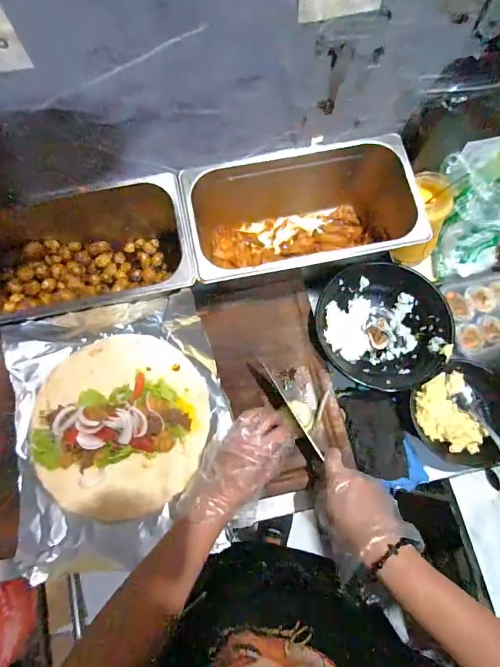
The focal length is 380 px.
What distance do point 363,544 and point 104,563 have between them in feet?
1.042

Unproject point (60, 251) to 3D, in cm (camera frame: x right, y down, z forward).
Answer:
(-29.7, -12.9, 59.2)

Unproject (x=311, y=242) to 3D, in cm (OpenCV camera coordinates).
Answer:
(10.7, -15.8, 65.9)

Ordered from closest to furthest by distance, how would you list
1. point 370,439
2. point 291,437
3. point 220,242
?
point 291,437
point 370,439
point 220,242

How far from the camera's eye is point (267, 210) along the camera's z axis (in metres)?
0.660

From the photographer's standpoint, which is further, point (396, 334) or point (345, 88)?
point (396, 334)

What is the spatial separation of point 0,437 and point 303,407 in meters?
0.439

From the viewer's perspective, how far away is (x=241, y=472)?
440 mm

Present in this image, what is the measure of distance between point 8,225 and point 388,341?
58.3 cm

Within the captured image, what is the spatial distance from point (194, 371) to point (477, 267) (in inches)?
19.52

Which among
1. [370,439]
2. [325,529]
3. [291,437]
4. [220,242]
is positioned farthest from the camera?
[220,242]

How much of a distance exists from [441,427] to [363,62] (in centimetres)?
47.9

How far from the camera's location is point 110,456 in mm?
504

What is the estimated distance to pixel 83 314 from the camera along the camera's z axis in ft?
1.741

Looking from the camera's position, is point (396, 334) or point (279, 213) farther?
point (279, 213)

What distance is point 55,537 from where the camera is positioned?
19.05 inches

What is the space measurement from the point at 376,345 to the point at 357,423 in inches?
4.81

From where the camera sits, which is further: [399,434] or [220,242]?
[220,242]

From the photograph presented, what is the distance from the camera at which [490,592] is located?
1.700 feet

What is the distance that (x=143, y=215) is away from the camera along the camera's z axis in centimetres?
62.4

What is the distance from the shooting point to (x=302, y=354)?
1.823 ft

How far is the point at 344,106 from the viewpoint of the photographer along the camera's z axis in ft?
1.573

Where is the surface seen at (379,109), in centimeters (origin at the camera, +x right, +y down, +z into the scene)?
(16.8, -29.0, 49.0)
